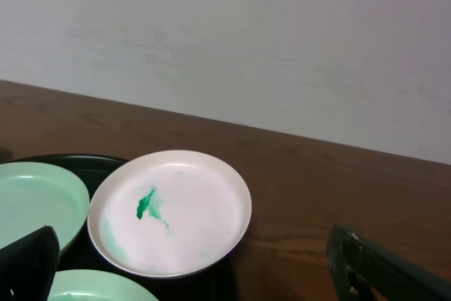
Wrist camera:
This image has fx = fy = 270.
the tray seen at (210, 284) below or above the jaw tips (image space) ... below
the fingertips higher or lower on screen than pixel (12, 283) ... higher
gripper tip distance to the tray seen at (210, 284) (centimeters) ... 19.2
